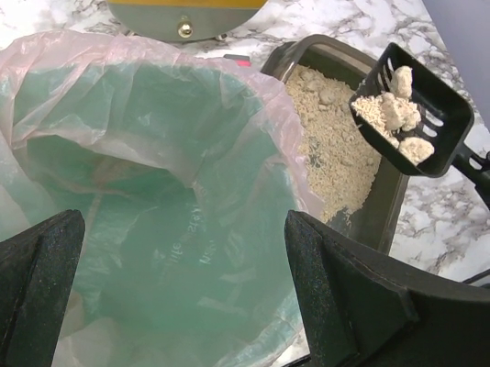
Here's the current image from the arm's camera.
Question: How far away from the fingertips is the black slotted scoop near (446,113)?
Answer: 13.7 inches away.

